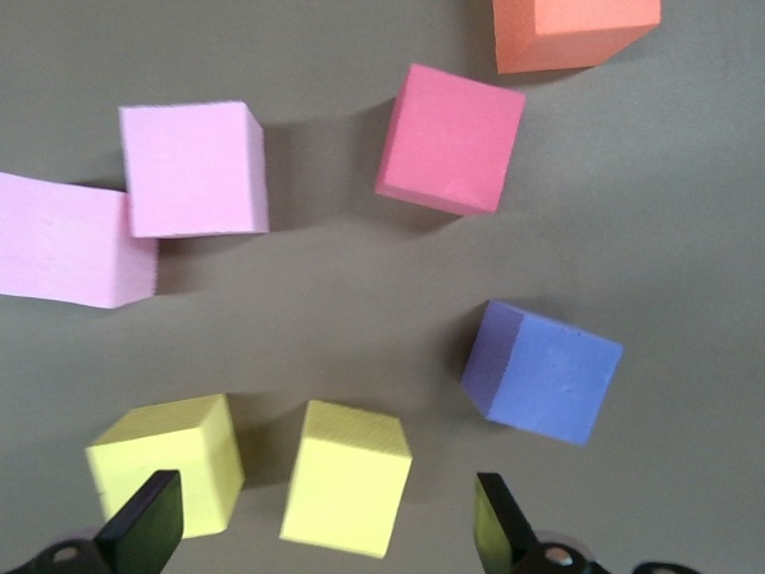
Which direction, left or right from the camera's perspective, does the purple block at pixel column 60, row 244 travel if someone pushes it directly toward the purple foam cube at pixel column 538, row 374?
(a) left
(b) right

b

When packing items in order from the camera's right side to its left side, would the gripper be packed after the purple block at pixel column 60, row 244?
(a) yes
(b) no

b

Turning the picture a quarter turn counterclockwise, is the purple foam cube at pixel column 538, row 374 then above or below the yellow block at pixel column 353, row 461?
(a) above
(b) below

a

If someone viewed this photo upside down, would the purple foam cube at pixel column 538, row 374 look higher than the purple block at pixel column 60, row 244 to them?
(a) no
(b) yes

b

